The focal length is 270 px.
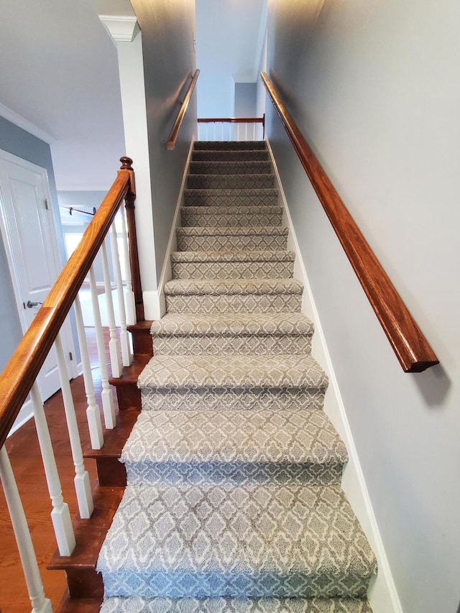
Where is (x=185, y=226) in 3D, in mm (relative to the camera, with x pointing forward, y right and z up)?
(2324, -392, 702)

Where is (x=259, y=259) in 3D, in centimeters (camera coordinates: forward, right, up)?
(192, 21, 34)

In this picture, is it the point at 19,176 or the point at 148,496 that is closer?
the point at 148,496

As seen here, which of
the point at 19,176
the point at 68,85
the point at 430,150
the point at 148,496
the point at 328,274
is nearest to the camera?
the point at 430,150

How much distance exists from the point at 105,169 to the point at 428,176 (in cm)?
434

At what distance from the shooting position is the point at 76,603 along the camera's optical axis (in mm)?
867

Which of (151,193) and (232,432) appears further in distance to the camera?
(151,193)

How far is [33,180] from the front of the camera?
2379 millimetres

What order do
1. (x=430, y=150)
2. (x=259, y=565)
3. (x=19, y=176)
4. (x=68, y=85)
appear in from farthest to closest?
(x=19, y=176)
(x=68, y=85)
(x=259, y=565)
(x=430, y=150)

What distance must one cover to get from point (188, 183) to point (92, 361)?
92.9 inches

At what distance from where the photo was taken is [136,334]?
1477 mm

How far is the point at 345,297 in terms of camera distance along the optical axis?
3.65 ft

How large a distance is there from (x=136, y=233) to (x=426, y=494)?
5.15 ft

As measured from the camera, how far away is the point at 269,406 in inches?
51.0

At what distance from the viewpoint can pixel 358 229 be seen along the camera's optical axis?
93cm

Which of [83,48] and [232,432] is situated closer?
[232,432]

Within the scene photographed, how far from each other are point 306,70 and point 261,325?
5.20 feet

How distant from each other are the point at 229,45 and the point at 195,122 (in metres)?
1.99

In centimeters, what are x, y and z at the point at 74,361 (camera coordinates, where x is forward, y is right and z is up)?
(292, -171, -61)

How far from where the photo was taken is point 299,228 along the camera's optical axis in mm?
1821

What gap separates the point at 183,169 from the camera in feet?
8.55

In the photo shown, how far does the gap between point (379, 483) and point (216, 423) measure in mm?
639

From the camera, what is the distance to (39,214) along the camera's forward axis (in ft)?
8.09
